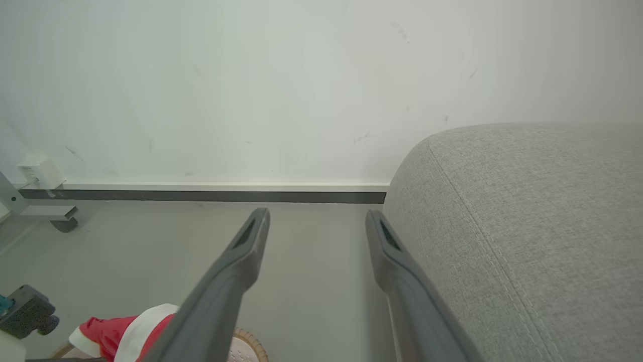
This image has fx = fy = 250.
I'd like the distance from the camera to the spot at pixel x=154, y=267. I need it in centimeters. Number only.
58.2
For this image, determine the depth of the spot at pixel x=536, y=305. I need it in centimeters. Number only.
14.5
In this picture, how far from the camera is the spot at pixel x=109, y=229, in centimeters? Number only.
69.0
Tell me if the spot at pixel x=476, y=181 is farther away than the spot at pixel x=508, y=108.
No.
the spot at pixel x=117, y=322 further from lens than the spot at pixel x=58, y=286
No.
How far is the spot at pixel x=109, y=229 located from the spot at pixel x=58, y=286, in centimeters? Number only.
19.2
